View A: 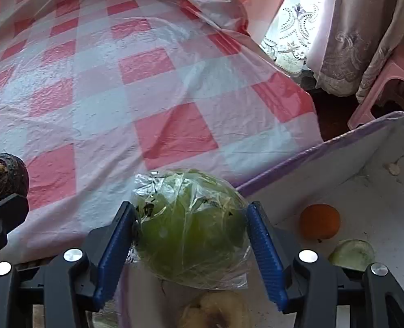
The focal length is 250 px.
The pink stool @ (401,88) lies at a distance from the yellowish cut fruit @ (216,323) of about 1518 millimeters.
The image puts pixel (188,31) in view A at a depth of 287 millimeters.
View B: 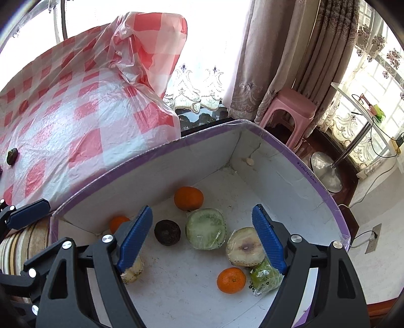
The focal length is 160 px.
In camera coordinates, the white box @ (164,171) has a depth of 202 millimeters.
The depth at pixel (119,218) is 195 millimeters.
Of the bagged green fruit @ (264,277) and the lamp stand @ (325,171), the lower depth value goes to the bagged green fruit.
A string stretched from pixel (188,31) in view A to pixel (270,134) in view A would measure 188 millimeters.
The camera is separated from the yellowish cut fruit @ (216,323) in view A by 179 millimeters.
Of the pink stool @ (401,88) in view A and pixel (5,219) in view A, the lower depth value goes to pixel (5,219) in view A.
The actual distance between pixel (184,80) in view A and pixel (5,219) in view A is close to 194 millimeters.
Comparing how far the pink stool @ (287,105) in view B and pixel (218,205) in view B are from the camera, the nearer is pixel (218,205) in view B.
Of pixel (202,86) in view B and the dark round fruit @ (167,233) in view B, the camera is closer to the dark round fruit @ (167,233) in view B.
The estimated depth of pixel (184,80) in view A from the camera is 231 millimeters.
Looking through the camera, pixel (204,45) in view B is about 709 millimeters away.
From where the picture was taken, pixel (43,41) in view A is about 326 millimeters away.
